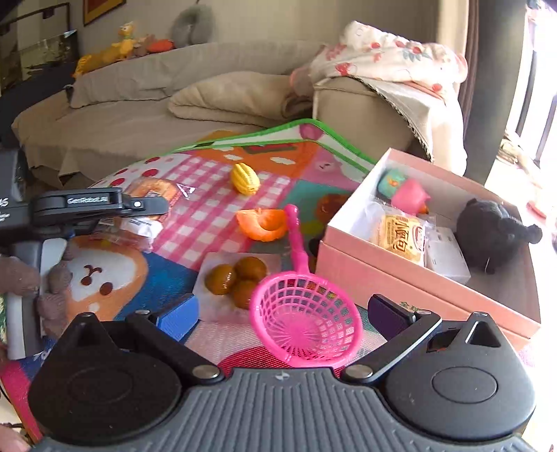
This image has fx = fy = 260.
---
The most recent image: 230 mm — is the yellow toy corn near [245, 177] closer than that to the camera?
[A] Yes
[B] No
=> B
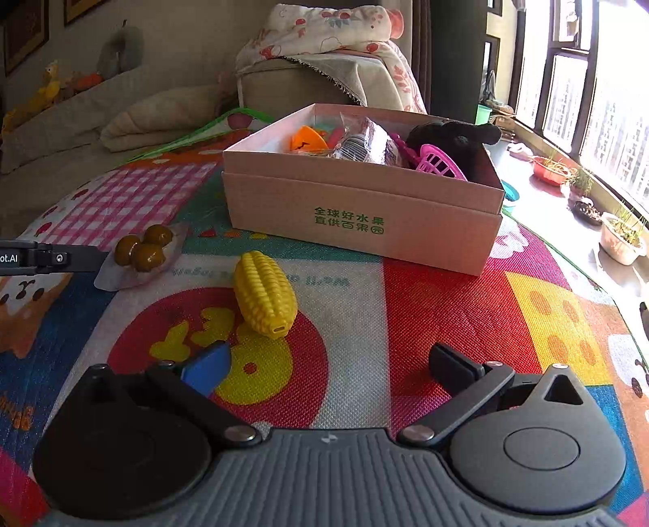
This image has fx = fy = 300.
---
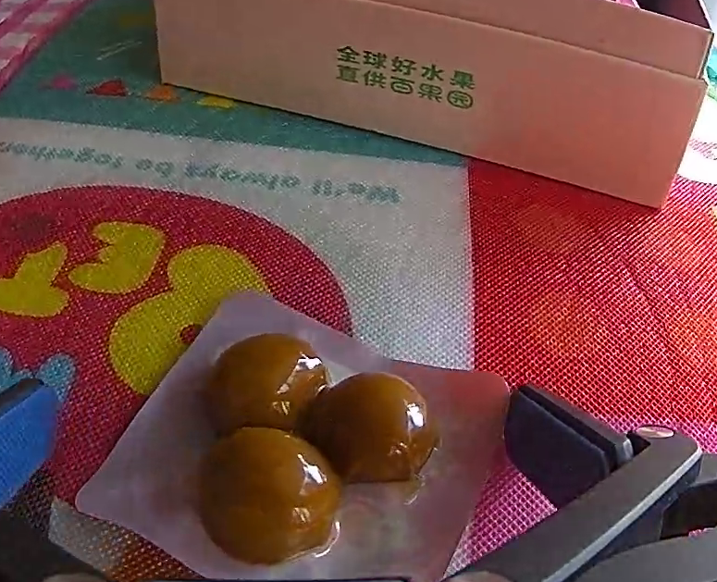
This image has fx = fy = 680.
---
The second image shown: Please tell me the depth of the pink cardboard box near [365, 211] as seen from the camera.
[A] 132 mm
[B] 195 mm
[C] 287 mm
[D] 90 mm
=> B
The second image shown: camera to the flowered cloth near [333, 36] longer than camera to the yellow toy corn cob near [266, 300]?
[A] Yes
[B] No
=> A
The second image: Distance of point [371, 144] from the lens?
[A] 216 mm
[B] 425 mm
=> A
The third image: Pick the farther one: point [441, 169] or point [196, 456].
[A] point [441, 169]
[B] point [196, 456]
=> A
